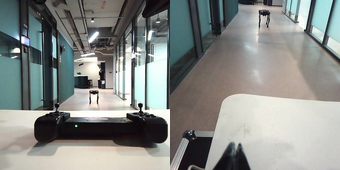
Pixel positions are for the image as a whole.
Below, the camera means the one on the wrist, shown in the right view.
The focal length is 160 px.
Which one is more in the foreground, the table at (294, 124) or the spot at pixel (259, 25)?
table at (294, 124)
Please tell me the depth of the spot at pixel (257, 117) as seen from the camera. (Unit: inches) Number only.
13
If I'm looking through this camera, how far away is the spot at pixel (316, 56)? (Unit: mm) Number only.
2463
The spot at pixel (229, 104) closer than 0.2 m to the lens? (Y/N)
N.
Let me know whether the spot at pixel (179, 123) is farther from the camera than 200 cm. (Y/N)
N.
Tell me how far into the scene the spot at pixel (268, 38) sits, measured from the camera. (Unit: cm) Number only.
309
